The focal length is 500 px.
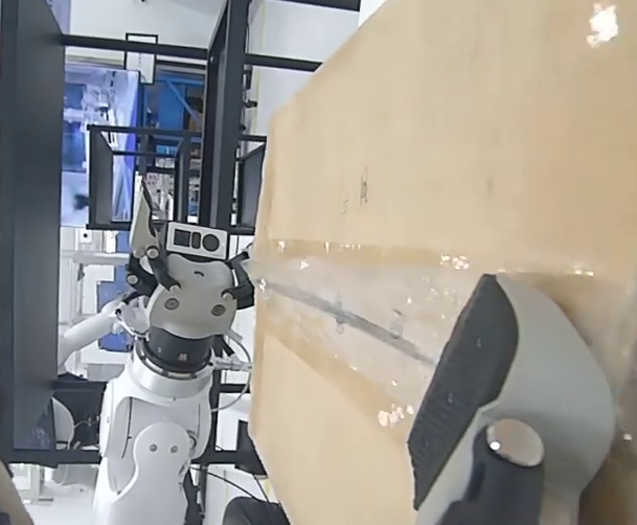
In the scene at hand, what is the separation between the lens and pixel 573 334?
90mm

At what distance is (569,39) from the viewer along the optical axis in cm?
10.4

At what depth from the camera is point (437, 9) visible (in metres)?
0.151

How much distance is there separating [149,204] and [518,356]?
0.323m

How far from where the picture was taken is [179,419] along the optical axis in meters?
0.433

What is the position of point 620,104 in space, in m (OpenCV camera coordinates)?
(0.051, -0.026, 0.092)

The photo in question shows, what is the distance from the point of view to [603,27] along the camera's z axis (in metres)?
0.096

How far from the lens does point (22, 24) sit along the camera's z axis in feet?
2.335

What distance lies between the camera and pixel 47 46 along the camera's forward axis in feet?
2.824

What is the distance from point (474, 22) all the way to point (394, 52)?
4.6 centimetres

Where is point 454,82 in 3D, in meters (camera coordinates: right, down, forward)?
(0.036, -0.047, 0.142)

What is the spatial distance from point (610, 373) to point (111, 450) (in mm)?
440

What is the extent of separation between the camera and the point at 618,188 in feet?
0.301

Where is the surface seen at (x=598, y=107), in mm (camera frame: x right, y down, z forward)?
(50, -27, 97)

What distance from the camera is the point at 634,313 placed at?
0.088 m
